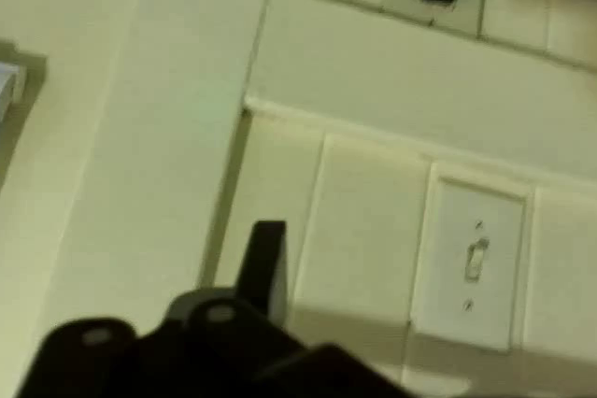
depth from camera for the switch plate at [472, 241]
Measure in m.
0.499

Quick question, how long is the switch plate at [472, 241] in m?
0.120

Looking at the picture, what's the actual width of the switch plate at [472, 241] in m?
0.075

